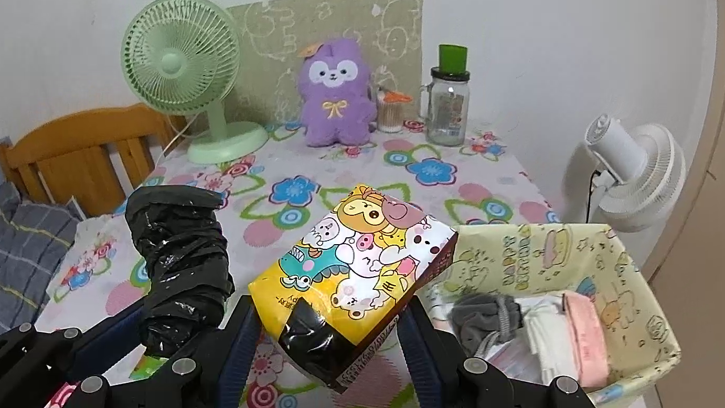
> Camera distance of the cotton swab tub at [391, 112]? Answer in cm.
About 59.5 cm.
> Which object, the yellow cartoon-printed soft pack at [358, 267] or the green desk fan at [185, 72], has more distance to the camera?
The green desk fan.
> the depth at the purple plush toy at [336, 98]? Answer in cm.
About 54.9 cm.
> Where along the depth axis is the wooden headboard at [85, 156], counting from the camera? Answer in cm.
About 75.3 cm.
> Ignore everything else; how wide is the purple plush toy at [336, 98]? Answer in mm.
About 133 mm.
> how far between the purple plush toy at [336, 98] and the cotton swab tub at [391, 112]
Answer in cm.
About 11.8 cm.
